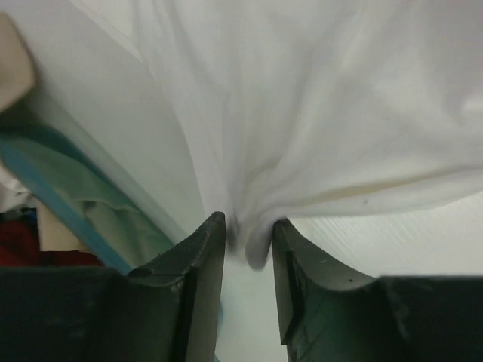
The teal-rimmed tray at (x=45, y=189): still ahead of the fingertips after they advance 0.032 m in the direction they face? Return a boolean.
true
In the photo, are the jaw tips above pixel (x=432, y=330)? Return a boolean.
true
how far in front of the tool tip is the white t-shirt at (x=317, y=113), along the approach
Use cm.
9.0 cm
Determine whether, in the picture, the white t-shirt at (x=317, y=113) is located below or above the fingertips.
above
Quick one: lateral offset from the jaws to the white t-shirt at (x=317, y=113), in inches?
right by 1.9 in
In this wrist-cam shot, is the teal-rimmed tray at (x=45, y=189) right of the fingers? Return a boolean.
false
